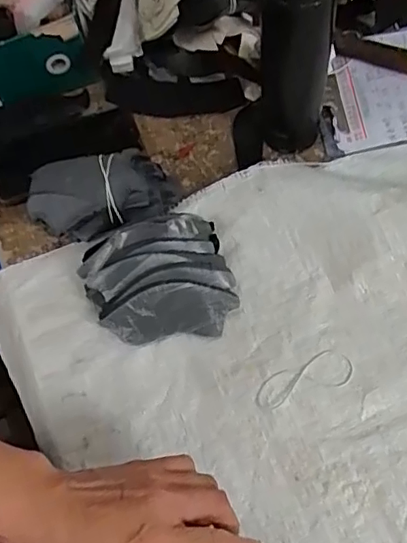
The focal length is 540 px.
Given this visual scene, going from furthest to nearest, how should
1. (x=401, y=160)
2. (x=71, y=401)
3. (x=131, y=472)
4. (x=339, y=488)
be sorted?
(x=401, y=160), (x=71, y=401), (x=339, y=488), (x=131, y=472)

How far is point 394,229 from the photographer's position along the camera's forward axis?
0.511 meters

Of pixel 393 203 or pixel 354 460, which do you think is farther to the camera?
pixel 393 203

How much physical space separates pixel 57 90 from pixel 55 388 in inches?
14.14

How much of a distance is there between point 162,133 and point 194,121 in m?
0.041

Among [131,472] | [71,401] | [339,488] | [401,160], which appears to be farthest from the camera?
[401,160]

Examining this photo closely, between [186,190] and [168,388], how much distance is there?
21.2 cm

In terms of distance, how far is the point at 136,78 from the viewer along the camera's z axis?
0.634 m

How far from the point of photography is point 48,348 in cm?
52.5

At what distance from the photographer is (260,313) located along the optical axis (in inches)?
20.71

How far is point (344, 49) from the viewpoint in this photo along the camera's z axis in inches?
24.78

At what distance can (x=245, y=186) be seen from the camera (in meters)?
0.559

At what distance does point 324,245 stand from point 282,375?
0.440ft

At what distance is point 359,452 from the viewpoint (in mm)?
464

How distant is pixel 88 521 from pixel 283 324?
0.269 metres

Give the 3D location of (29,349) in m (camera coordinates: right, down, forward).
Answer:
(-0.164, 0.074, 0.526)

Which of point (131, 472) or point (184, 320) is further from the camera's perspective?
point (184, 320)

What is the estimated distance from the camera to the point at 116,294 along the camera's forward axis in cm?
50.7

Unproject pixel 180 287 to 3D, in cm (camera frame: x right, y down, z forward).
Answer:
(-2.1, 1.5, 49.9)

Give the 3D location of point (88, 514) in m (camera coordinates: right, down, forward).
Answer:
(-0.064, 0.136, 0.308)

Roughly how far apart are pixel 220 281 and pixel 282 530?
0.220 meters

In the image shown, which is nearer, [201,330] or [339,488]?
[339,488]

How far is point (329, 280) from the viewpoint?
1.732 ft
